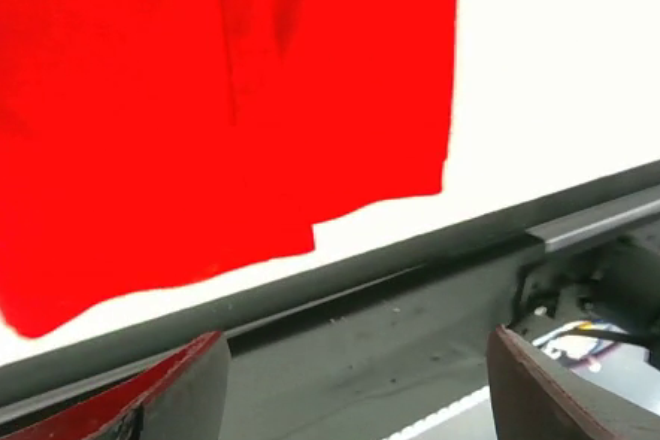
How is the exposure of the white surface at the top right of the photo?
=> Overexposed, washed out
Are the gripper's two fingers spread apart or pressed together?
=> Spread apart
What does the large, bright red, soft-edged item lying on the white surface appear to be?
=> A piece of cloth
From the jaws, how far left or right is the dark rail at (368, 346), in metres? Tell me briefly.
=> Something like 0.006 m right.
How far does the hand need to go straight ahead to be even with the dark rail at (368, 346), in metres? Tell me briefly.
=> 0.107 m forward.
